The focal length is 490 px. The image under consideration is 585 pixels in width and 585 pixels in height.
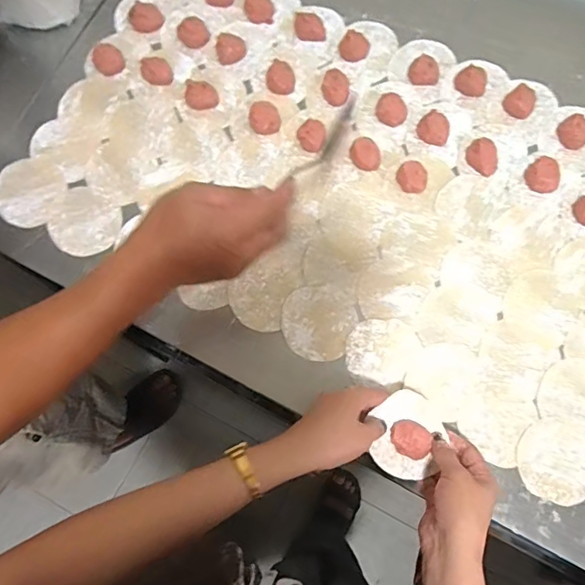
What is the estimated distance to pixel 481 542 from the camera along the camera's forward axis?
14.43 inches

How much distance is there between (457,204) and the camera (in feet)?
1.879

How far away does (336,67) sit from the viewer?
24.59 inches

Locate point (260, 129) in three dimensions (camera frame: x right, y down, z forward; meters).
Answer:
(-0.038, -0.182, 0.596)

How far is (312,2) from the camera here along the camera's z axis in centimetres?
65.7

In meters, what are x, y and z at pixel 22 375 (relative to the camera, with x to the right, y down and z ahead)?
(-0.202, 0.063, 0.355)

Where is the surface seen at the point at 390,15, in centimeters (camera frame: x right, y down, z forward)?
(11.7, -33.0, 65.6)

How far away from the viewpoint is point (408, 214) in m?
0.569

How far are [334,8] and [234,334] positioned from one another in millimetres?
418

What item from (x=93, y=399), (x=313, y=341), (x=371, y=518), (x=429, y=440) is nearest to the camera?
(x=429, y=440)

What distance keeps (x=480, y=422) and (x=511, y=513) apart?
0.310 feet

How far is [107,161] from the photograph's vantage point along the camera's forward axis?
1.920 ft

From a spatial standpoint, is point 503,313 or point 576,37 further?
point 576,37

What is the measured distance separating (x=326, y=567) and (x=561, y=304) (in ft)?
2.679

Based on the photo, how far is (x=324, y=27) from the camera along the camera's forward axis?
0.639 metres

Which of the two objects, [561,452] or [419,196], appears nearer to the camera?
[561,452]

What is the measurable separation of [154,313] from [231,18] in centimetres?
37.8

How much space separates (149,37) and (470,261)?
0.462 m

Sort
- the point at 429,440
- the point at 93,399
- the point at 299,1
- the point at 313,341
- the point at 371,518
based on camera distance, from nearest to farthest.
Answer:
the point at 429,440 → the point at 313,341 → the point at 299,1 → the point at 93,399 → the point at 371,518

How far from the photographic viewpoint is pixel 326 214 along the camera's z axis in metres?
0.573

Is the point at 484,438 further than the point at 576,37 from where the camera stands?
No

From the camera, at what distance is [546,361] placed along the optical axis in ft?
1.687

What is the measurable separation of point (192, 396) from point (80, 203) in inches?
29.93
